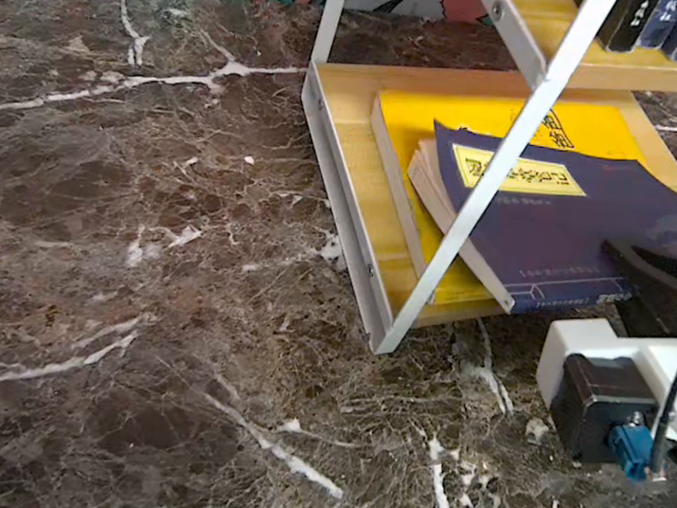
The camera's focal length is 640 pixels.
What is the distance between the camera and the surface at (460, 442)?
363mm.
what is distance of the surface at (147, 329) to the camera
361mm.
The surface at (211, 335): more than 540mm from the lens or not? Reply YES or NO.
NO.
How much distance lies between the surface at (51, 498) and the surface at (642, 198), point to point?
356mm.
